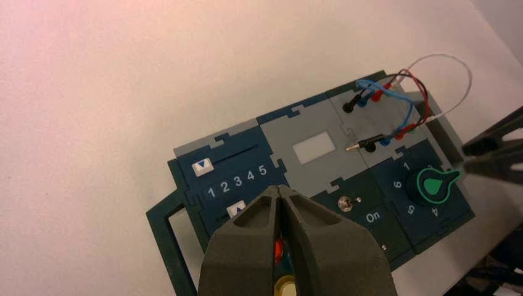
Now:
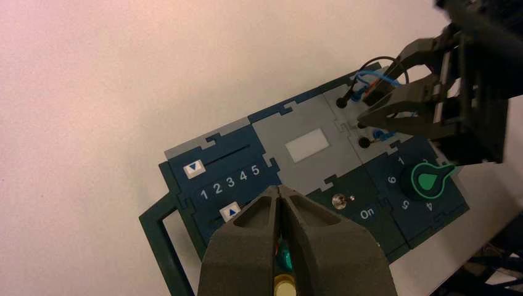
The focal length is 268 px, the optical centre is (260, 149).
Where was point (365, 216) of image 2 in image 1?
[371, 219]
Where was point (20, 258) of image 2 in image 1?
[22, 256]
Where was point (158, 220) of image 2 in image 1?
[165, 218]
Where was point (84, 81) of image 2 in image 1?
[93, 82]
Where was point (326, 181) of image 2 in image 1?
[332, 184]
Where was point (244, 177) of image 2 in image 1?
[251, 177]
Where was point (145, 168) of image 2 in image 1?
[152, 168]
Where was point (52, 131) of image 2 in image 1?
[59, 129]
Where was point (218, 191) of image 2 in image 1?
[225, 189]
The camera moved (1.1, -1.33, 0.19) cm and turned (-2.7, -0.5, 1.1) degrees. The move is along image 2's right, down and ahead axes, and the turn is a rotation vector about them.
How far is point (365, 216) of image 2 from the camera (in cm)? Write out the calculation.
Match in image 1: (371, 219)
Lens distortion: small
Corrected for the turn = (371, 219) rotated by (2.7, 0.5, -1.1) degrees = (374, 204)
Disparity in y = 204 − 216 = -12 px
Pixels from centre = 204 − 149 = 55 px
Depth = (focal length × move down − pixels from centre × move ahead) / disparity = (268 × (-1.33) − 55 × 0.19) / (-12) = (-356.44 − 10.45) / (-12) = -366.89 / (-12) = 30.6 cm
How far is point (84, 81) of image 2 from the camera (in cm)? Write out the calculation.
Match in image 1: (93, 82)
Lens distortion: small
Corrected for the turn = (93, 82) rotated by (2.7, 0.5, -1.1) degrees = (93, 72)
Disparity in x = 93 − 84 = 9 px, too small to triangulate
Depth by eye ≈ 36.6 cm
